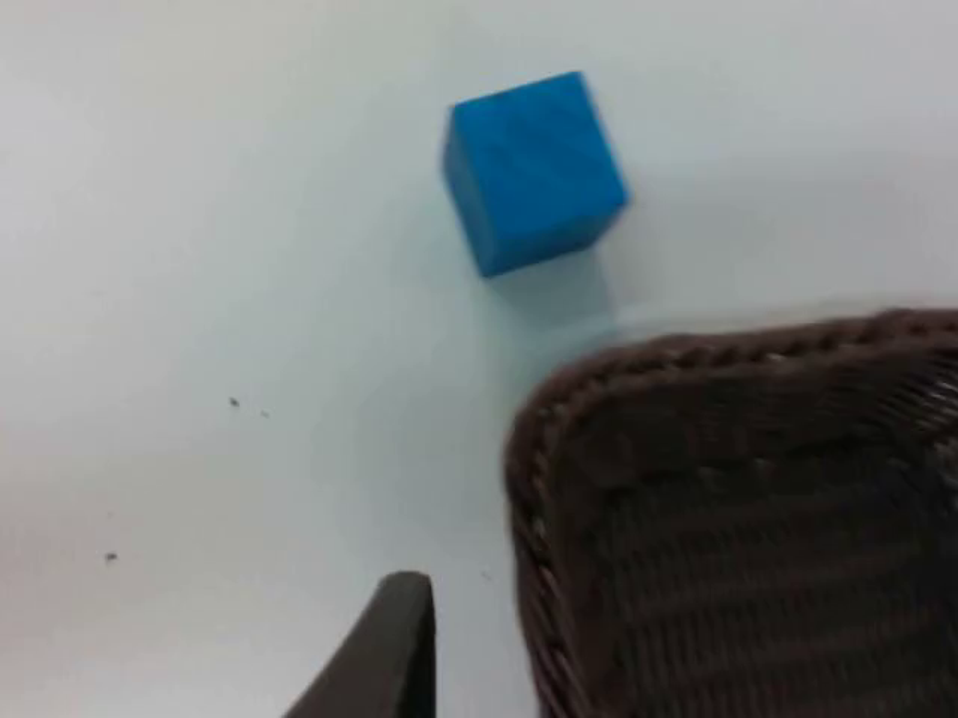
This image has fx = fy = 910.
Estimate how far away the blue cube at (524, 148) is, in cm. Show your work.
True size ≈ 6.3 cm
Endpoints: (506, 91), (558, 256)
Size in the image = √((558 − 506)² + (256 − 91)²) = 173 px
Distance = focal length × true size ÷ size in the image = 910 × 6.3 ÷ 173 = 33.1 cm
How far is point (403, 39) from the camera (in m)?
0.36
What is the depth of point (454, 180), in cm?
33.8
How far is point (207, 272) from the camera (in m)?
0.33
